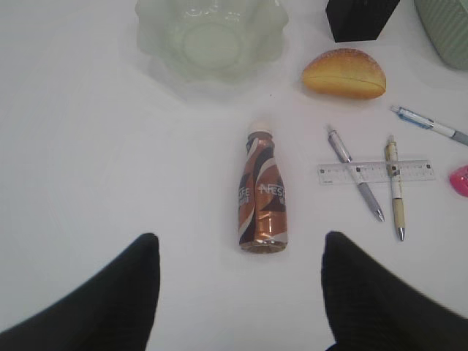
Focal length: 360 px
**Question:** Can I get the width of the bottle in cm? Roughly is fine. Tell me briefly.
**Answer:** Close to 5 centimeters.

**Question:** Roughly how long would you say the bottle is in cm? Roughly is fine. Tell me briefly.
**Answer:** Estimated 15 centimeters.

